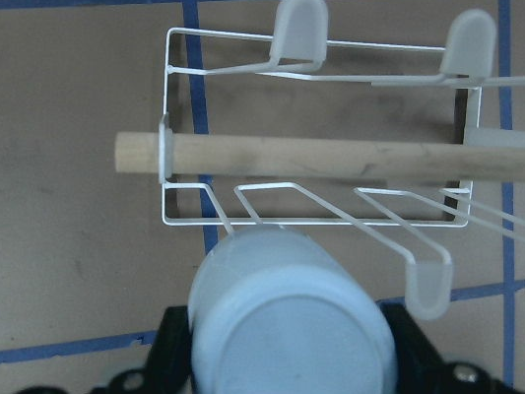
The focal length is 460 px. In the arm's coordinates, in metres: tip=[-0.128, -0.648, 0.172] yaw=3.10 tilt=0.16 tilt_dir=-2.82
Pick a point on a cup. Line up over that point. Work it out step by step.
Cup: pixel (291, 319)
Where the gripper would land: (282, 326)
Gap right in the image ≈ -0.005 m
Gap up in the image ≈ 0.017 m
Image right, in the arm's axes = (cos(yaw), sin(yaw)) = (cos(3.10), sin(3.10)) = (-0.999, 0.042)
Image up, in the arm's axes = (-sin(yaw), cos(yaw)) = (-0.042, -0.999)
Move = gap right * image right + gap up * image up = -0.005 * (-0.999, 0.042) + 0.017 * (-0.042, -0.999) = (0.004, -0.017) m
Goal = tip + move = (-0.128, -0.648) + (0.004, -0.017) = (-0.124, -0.665) m
Length of the move = sqrt(0.004^2 + (-0.017)^2) = 0.017 m
Lined up already (within 0.02 m)? 0.017 < 0.02, so yes
